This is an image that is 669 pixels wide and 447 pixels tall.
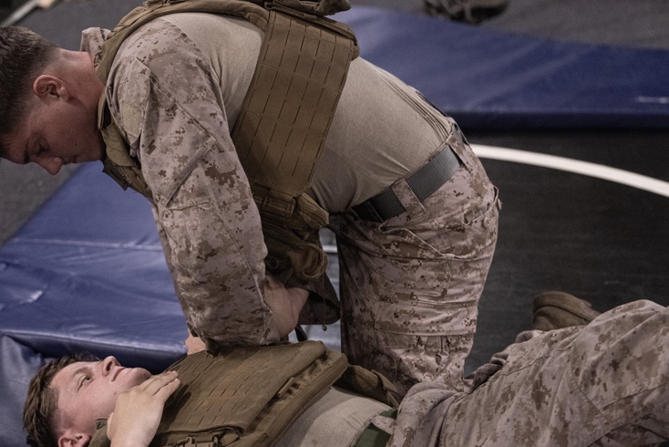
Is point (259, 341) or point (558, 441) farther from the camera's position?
point (259, 341)

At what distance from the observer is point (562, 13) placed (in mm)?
6042

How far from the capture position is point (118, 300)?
310 centimetres

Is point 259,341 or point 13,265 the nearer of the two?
point 259,341

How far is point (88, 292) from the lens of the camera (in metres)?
3.15

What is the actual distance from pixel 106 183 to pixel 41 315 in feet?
3.38

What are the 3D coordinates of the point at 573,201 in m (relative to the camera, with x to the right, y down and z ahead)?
(0.96, -0.09, 3.90)

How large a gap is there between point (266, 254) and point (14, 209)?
2540 millimetres

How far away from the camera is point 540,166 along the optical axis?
4.12 meters

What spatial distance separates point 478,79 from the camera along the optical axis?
458 centimetres

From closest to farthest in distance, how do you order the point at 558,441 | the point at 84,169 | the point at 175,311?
the point at 558,441
the point at 175,311
the point at 84,169

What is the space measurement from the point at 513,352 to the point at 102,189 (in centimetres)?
233

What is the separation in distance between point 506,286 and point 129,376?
61.8 inches

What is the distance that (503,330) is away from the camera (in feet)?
10.2

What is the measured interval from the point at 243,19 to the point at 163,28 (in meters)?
0.21

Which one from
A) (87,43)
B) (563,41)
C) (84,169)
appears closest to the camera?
(87,43)

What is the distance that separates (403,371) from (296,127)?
2.17 feet

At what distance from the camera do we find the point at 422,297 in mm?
2234

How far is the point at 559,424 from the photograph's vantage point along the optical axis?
5.63ft

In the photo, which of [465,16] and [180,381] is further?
[465,16]

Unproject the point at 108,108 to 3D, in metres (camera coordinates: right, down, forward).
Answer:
(-0.45, -0.23, 1.90)

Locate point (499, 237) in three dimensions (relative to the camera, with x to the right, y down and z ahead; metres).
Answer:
(0.62, 0.05, 3.67)

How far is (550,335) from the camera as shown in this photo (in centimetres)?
197
